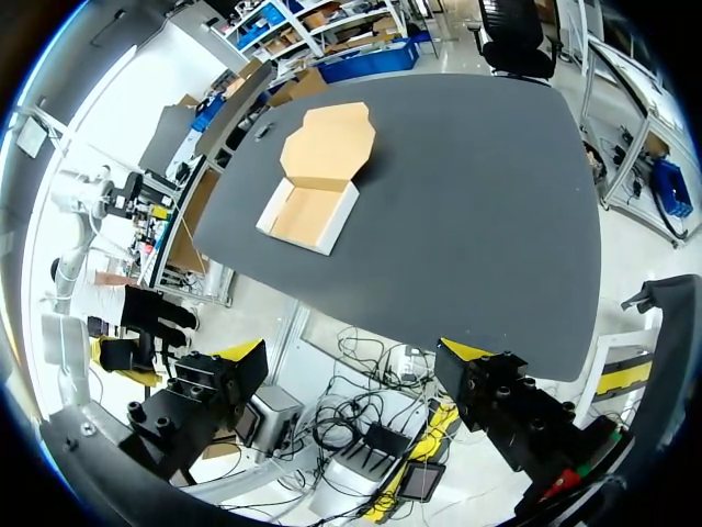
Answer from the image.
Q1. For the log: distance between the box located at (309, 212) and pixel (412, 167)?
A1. 235 millimeters

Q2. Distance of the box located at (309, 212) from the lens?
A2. 486 millimeters

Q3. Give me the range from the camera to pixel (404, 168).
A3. 413 millimeters

